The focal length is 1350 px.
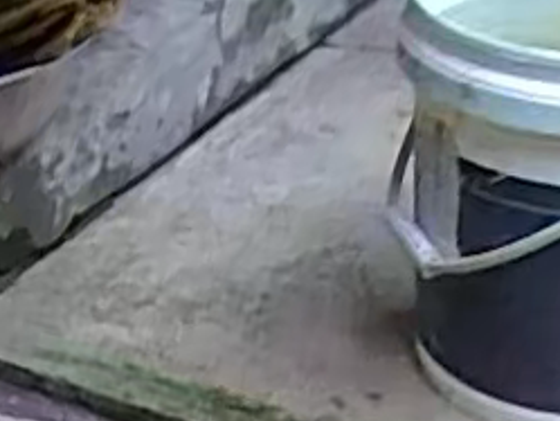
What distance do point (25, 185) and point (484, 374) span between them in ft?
1.57

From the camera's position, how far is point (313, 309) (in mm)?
1257

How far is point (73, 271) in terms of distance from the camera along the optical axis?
4.378ft

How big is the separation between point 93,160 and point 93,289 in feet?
0.51

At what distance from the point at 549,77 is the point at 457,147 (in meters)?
0.11

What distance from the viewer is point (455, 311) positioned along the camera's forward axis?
1.16 m

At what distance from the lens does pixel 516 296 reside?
1100mm

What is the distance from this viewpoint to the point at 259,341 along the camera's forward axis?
129.5 centimetres

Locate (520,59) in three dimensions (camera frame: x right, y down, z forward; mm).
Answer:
(169, -106, 955)

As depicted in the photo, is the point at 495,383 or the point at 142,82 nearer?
the point at 495,383

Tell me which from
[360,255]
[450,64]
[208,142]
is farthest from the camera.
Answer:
[208,142]

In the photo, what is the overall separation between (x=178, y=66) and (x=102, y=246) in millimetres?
221

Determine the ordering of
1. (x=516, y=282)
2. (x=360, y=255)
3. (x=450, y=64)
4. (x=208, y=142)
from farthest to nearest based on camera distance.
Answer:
(x=208, y=142) > (x=360, y=255) > (x=516, y=282) > (x=450, y=64)

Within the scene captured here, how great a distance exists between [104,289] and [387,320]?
0.939 ft

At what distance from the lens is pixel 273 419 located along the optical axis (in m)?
1.13

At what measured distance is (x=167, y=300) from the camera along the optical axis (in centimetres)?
131.4

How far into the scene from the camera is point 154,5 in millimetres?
1530

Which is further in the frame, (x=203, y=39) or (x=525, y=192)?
(x=203, y=39)

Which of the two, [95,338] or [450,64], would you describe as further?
[95,338]

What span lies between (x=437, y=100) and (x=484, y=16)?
0.650 ft

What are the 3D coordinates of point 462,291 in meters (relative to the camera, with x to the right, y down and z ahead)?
(0.152, 0.068, 1.130)

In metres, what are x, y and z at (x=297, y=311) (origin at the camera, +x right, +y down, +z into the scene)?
(0.017, 0.097, 1.291)

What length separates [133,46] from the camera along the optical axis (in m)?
1.41
